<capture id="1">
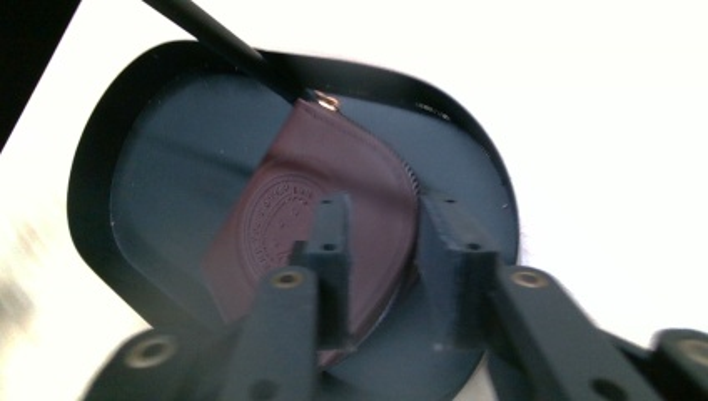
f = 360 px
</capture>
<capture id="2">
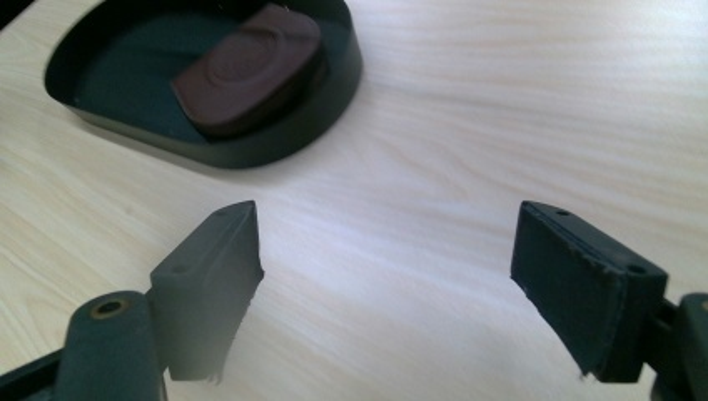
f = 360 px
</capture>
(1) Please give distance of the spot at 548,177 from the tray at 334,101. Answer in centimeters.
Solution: Roughly 12.9 cm in a straight line.
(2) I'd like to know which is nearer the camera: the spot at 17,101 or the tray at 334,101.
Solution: That's the tray at 334,101.
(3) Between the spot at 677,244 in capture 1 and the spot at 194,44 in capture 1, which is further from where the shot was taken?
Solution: Looks like the spot at 194,44 in capture 1.
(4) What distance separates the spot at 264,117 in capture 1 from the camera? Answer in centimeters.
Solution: About 21.8 cm from the camera.
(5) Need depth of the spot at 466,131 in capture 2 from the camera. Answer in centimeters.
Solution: Roughly 21.0 cm.
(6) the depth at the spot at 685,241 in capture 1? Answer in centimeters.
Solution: The camera is 12.0 cm from the spot at 685,241 in capture 1.
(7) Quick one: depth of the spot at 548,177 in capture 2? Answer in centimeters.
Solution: Depth: 18.5 cm.
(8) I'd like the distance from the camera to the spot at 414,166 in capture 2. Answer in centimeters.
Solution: The depth is 20.8 cm.
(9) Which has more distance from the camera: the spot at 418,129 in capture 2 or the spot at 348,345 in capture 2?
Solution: The spot at 418,129 in capture 2 is further.
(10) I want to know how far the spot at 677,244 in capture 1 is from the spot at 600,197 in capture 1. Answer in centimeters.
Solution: Around 2.6 cm, point to point.
